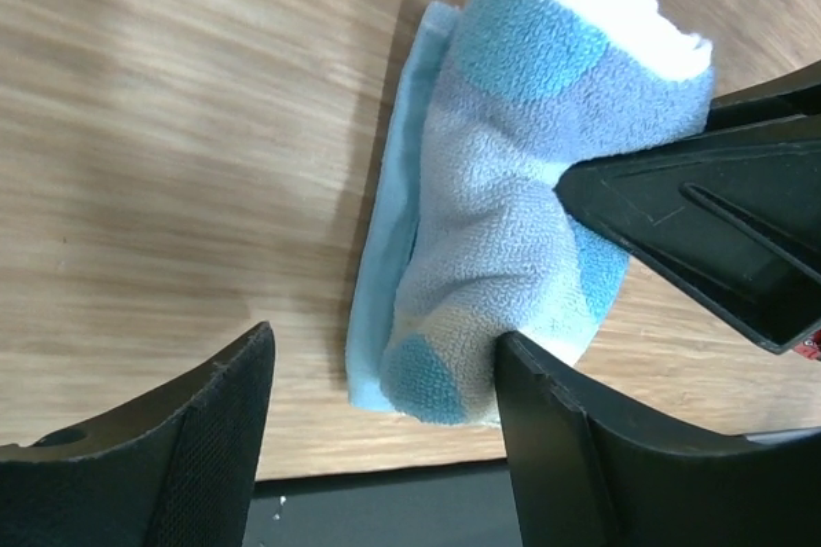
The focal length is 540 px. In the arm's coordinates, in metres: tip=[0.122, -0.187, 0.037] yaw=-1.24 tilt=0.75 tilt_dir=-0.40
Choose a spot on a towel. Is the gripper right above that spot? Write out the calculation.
Towel: pixel (559, 69)
Where the gripper would land: (340, 308)
Gap right in the picture: about 0.031 m
Gap up in the picture: about 0.071 m
Picture right, in the arm's axes = (cos(yaw), sin(yaw)) = (cos(-1.24), sin(-1.24)) = (0.325, -0.946)
Picture up, in the arm's axes = (-sin(yaw), cos(yaw)) = (0.946, 0.325)
Move = gap right * picture right + gap up * picture up = 0.031 * (0.325, -0.946) + 0.071 * (0.946, 0.325) = (0.077, -0.006) m
New position = tip + move = (0.122, -0.187) + (0.077, -0.006) = (0.199, -0.193) m
Distance to move = sqrt(0.077^2 + (-0.006)^2) = 0.077 m
Lined up (within 0.02 m)? 0.077 >= 0.02, so no
